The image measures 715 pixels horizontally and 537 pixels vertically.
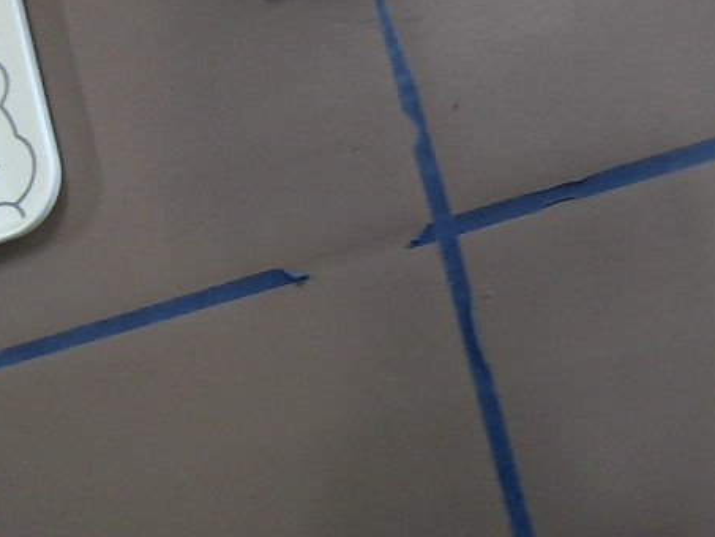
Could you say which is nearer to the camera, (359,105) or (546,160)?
(546,160)

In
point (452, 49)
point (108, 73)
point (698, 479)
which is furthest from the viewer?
point (108, 73)

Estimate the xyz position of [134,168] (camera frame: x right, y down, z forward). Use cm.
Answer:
(-12.2, -5.5, 40.4)

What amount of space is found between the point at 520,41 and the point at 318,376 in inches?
7.72

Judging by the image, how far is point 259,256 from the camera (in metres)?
0.385

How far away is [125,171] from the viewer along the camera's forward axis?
0.405m

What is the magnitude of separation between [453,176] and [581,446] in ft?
0.471

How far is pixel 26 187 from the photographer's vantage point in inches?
16.42

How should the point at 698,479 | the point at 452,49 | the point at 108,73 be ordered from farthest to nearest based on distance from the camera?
the point at 108,73 → the point at 452,49 → the point at 698,479

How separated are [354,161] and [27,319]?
0.204 metres

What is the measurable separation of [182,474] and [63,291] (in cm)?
12.0

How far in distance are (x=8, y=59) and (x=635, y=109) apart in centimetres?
34.5

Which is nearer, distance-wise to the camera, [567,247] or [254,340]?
[567,247]

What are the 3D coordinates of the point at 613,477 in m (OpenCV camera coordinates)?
(0.119, 0.098, 0.338)

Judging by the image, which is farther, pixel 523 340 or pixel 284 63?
pixel 284 63

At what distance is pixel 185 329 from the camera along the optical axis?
1.287 feet

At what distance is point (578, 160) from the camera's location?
0.348 meters

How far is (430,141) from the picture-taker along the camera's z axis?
1.201 feet

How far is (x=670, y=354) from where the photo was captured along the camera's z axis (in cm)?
33.4

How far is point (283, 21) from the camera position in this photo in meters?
0.388

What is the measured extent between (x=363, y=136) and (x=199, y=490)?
0.665 ft

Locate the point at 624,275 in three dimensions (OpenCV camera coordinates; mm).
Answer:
(126, 3, 341)

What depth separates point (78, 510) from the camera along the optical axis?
1.315ft
